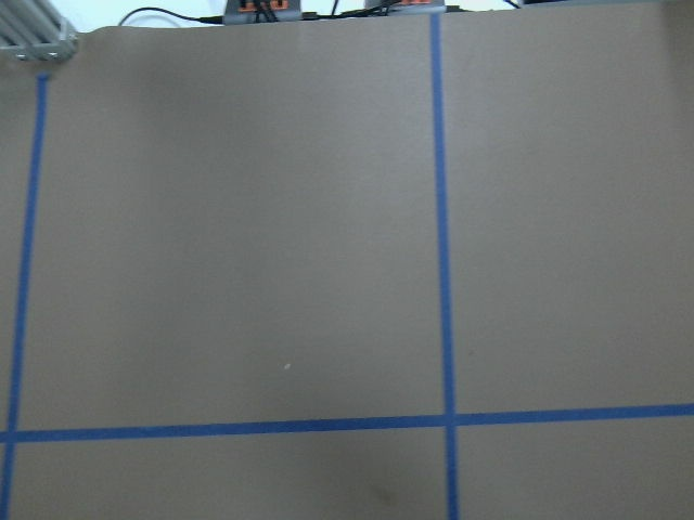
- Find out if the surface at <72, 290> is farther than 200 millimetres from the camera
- Yes
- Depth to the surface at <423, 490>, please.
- Roughly 43 centimetres
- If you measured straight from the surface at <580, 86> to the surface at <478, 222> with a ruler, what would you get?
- Roughly 17 centimetres
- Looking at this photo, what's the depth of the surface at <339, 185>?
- Roughly 49 centimetres
